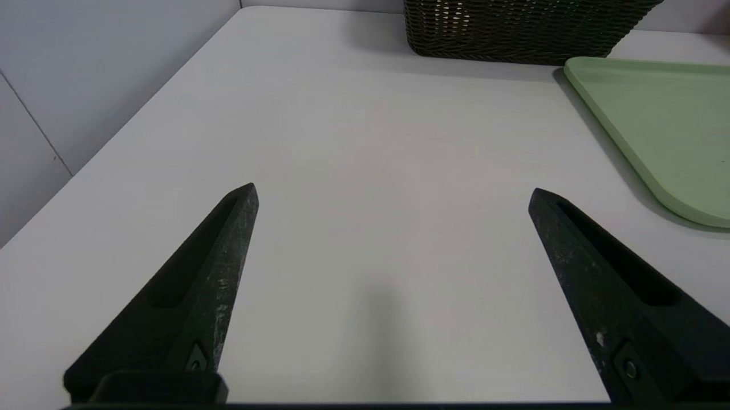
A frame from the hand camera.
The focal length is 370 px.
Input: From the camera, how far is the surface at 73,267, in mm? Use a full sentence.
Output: The surface at 73,267 sits 209 millimeters from the camera.
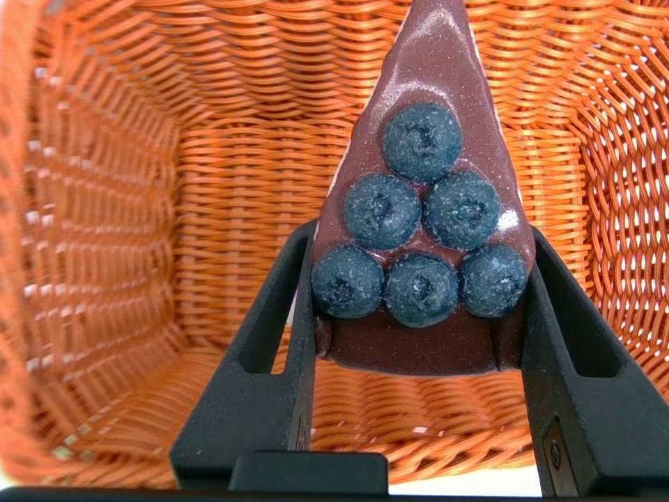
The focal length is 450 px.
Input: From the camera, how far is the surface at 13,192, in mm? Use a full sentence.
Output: The surface at 13,192 sits 159 millimeters from the camera.
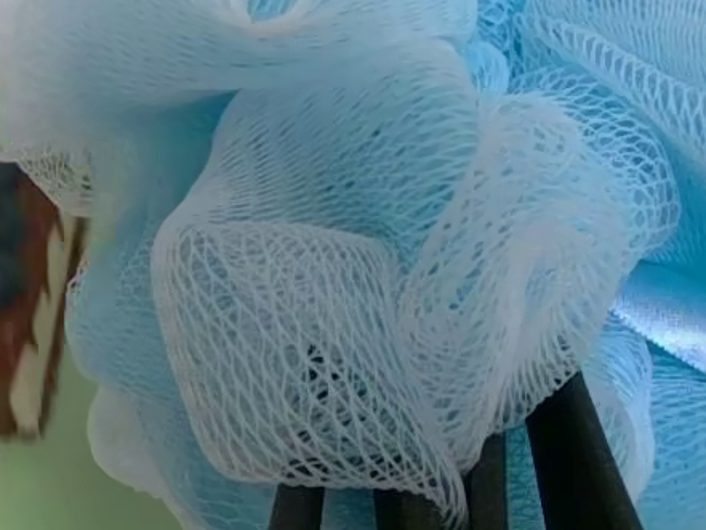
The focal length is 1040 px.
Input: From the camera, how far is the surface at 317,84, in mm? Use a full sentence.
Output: The surface at 317,84 sits 90 millimeters from the camera.
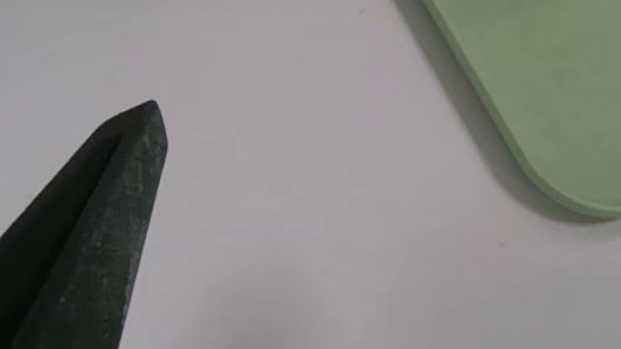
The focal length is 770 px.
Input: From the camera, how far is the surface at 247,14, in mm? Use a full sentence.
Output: The surface at 247,14 sits 295 millimeters from the camera.
